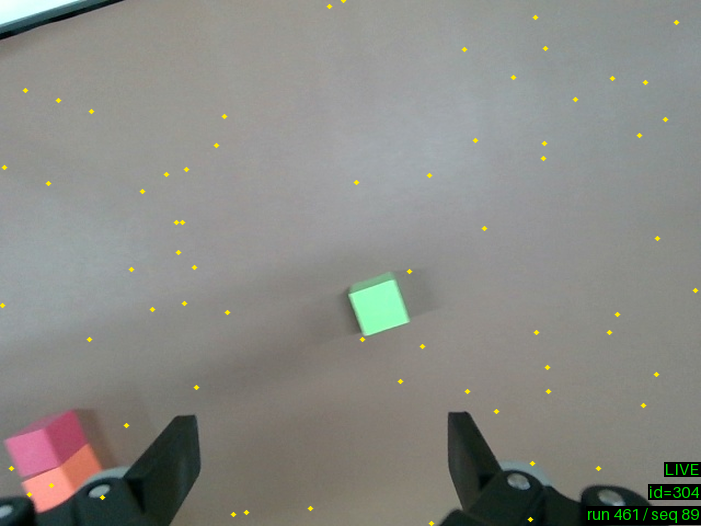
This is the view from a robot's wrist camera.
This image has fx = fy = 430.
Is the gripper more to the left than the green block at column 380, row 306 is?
yes
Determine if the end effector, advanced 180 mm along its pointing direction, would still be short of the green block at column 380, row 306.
yes
